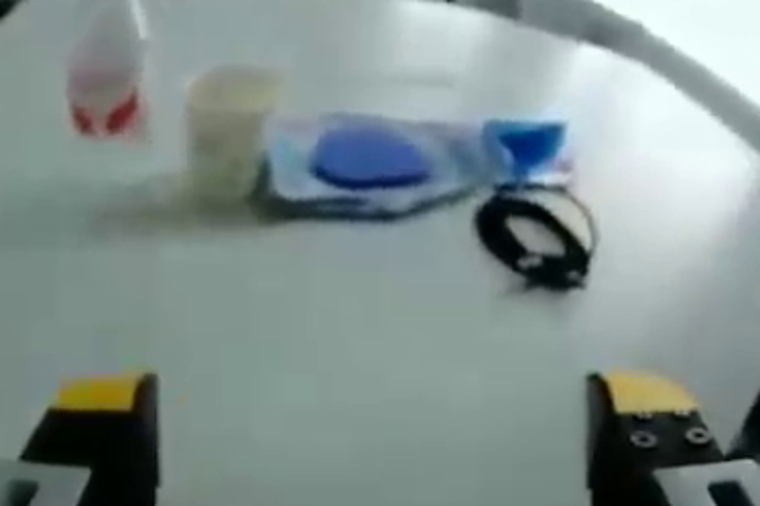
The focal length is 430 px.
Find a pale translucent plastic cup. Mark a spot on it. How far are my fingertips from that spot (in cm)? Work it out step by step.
Where the fingertips would meet: at (358, 368), depth ≈ 12.4 cm
Pale translucent plastic cup: at (230, 98), depth ≈ 25.7 cm
Forward = object depth - fingertip depth = 25.7 - 12.4 = 13.3 cm
Right of the fingertips ≈ -8.3 cm
Down from the fingertips ≈ -11.5 cm
Distance = sqrt(forward^2 + right^2 + down^2) = sqrt(13.3^2 + (-8.3)^2 + (-11.5)^2) = 19.4 cm
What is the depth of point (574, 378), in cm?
24.4
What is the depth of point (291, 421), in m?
0.187
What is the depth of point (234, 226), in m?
0.281
